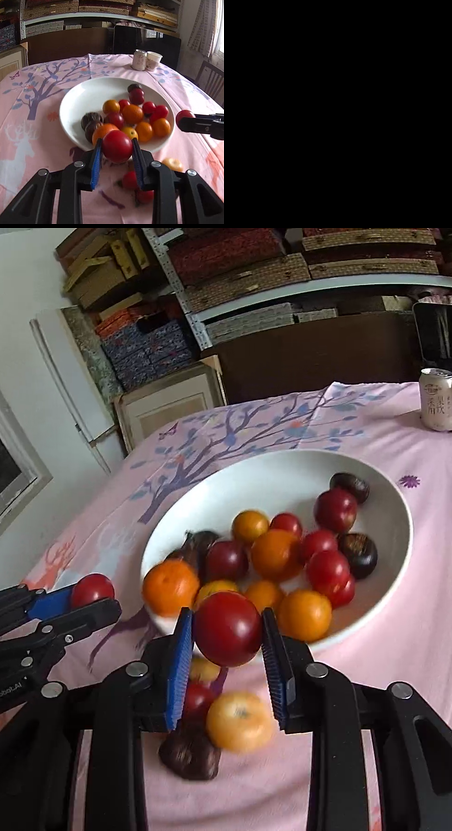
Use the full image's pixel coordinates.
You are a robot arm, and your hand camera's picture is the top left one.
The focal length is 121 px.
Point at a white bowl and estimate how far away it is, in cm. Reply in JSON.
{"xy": [71, 102], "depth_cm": 26.6}
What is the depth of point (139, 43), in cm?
113.2
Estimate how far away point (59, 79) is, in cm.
40.0
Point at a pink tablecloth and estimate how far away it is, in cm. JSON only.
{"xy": [21, 120], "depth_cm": 22.9}
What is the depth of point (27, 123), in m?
0.23
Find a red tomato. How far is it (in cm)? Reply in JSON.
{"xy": [118, 146], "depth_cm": 10.3}
